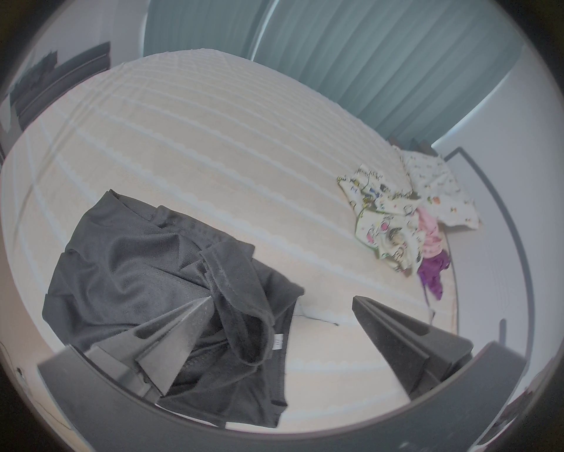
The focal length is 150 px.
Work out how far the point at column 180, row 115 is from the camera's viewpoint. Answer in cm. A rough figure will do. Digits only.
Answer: 25
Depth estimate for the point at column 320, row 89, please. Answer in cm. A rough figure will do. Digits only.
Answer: 99
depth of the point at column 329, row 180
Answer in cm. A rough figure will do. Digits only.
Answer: 34
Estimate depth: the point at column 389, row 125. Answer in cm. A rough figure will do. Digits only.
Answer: 106
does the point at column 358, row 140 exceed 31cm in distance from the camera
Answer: yes
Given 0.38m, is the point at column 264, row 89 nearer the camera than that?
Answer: no
